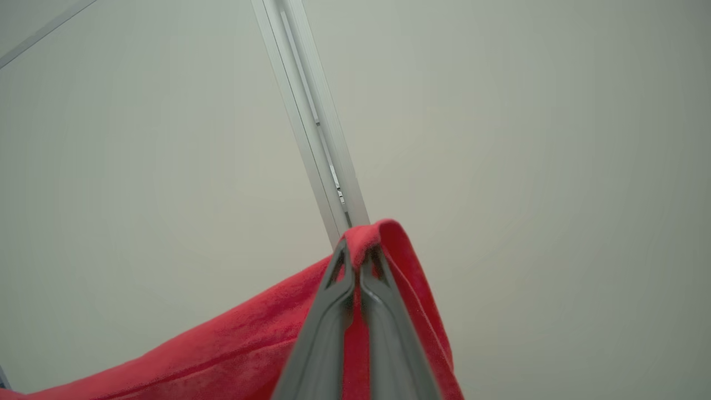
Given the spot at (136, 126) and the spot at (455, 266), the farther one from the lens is the spot at (136, 126).
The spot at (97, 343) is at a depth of 613 mm.
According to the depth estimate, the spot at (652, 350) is 380 mm from the camera.
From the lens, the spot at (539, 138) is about 373 mm away.
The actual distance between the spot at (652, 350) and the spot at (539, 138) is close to 357 mm.
